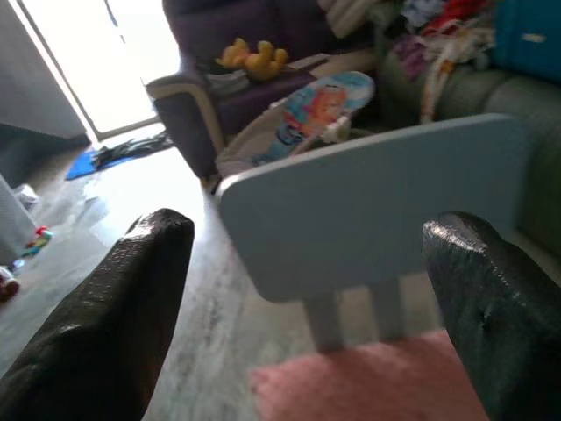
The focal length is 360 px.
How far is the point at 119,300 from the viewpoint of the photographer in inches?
2.52

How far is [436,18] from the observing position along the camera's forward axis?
1178 millimetres

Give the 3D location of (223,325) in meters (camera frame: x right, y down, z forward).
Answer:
(-0.171, 0.332, 1.027)

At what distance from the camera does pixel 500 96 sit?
0.902m

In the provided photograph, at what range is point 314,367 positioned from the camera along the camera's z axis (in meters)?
0.485

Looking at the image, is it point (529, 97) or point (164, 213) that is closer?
point (164, 213)

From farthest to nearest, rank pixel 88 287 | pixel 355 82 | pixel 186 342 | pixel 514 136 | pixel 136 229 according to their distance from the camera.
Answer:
1. pixel 355 82
2. pixel 186 342
3. pixel 514 136
4. pixel 136 229
5. pixel 88 287

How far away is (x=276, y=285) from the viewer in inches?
17.76

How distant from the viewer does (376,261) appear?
1.465 feet

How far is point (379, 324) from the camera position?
0.492 metres

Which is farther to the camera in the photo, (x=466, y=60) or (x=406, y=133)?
(x=466, y=60)

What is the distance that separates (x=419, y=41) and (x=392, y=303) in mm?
1039

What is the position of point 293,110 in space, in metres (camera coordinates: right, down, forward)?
(0.039, -0.406, 1.474)

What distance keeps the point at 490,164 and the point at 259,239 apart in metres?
0.276

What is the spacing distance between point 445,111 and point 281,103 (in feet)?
2.147

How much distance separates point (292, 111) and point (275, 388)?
1.183 metres

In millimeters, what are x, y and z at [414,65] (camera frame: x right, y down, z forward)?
(437, -483, 1196)

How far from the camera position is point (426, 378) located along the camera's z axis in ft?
1.446

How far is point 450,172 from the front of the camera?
404mm

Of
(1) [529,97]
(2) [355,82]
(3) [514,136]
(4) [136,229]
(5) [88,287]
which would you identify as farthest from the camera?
(2) [355,82]

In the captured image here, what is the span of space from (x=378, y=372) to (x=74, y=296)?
46.8 centimetres

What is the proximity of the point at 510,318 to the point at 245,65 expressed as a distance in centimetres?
172.1
